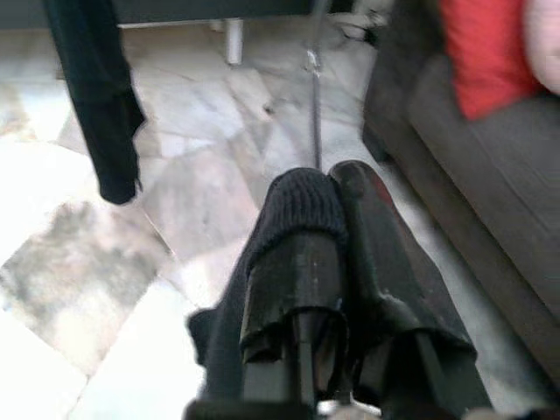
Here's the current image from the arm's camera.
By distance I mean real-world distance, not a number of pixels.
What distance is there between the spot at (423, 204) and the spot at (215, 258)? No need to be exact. 58 centimeters
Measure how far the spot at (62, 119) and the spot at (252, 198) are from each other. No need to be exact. 61 centimeters
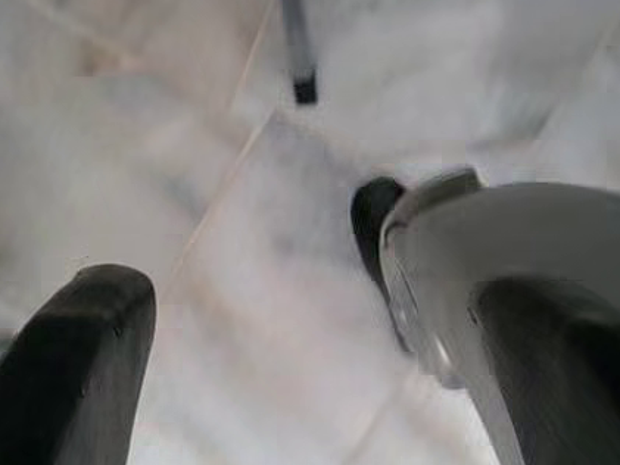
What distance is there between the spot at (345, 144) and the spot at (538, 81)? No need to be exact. 20 centimeters
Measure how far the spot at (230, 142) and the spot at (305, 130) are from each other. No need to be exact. 8 centimeters
